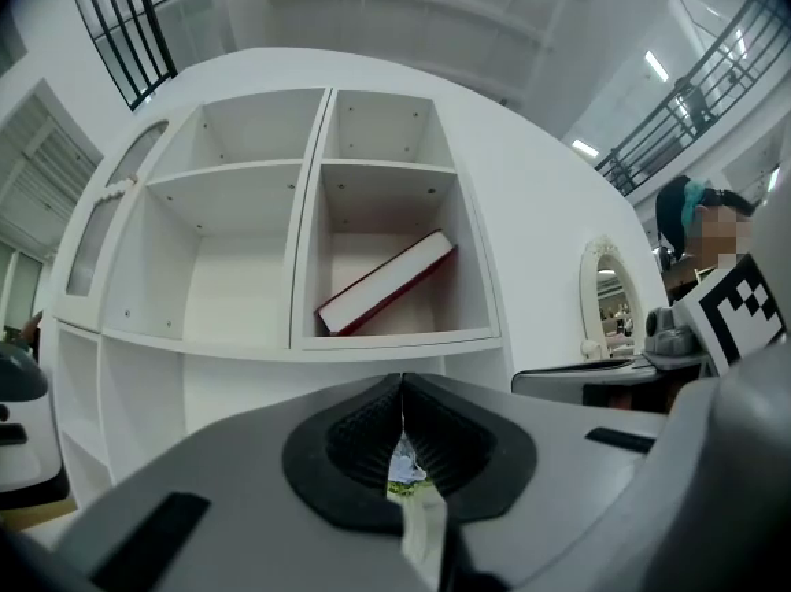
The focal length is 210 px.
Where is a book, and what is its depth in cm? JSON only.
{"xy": [385, 281], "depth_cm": 33.2}
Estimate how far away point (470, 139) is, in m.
0.82
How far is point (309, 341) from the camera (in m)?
0.23
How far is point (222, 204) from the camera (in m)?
0.38
